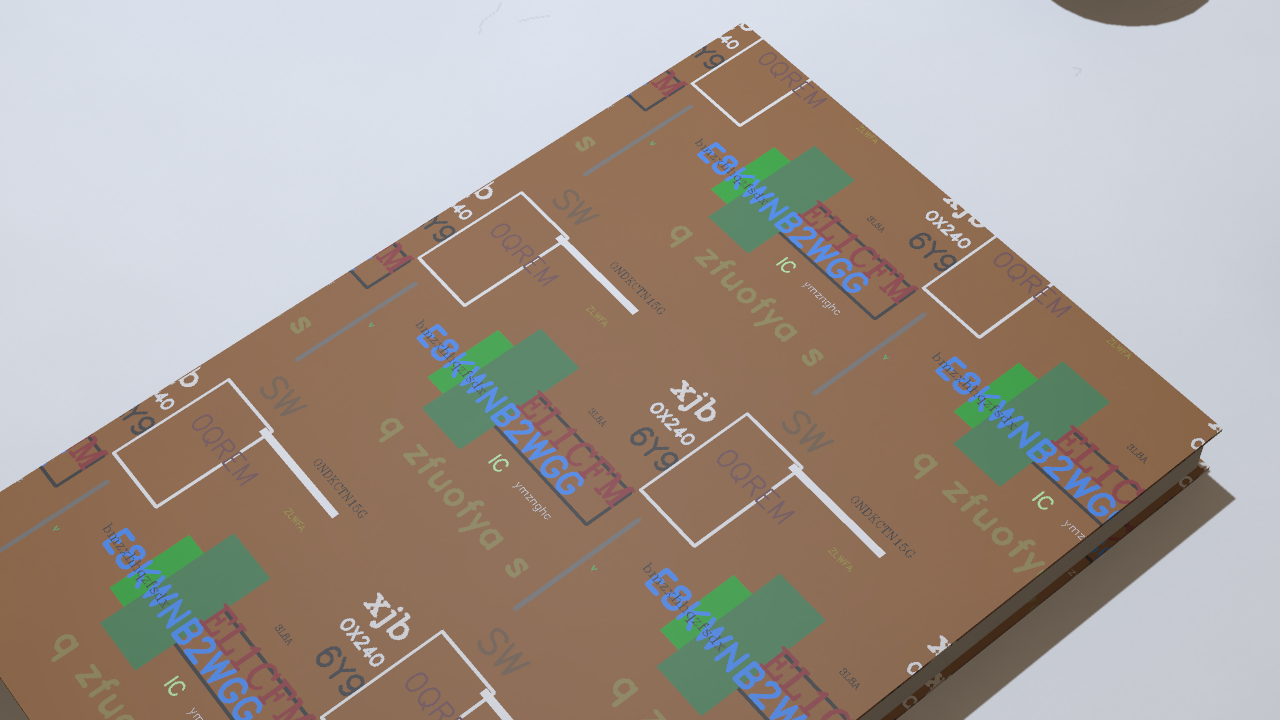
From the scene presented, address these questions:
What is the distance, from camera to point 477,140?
45.8 centimetres

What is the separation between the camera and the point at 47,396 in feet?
1.393

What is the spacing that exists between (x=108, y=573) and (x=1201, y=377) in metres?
0.214

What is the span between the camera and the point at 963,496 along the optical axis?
384 millimetres

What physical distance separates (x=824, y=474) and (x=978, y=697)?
4.9cm

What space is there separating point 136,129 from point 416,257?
0.085 metres

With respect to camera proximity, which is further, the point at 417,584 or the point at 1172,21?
the point at 1172,21

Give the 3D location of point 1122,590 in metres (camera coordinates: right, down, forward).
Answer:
(0.090, 0.043, 0.388)

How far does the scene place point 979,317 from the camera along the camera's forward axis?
0.407 metres

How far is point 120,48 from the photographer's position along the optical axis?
47.9 cm

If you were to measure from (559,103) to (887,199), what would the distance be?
0.268 feet

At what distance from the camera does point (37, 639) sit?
1.235 ft

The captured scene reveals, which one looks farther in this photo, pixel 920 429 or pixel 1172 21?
pixel 1172 21

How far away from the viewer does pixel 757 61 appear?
1.470 ft

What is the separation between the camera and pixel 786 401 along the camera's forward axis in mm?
398

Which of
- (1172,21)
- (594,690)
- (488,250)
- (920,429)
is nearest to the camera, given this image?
(594,690)

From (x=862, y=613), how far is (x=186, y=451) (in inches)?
5.18

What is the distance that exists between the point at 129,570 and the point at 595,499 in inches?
3.40

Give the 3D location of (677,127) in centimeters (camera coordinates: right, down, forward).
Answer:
(0.8, -4.9, 43.8)

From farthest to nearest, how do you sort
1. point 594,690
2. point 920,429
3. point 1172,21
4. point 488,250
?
point 1172,21
point 488,250
point 920,429
point 594,690

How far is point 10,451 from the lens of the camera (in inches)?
16.43

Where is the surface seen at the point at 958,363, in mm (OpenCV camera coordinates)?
(61, 1, 401)
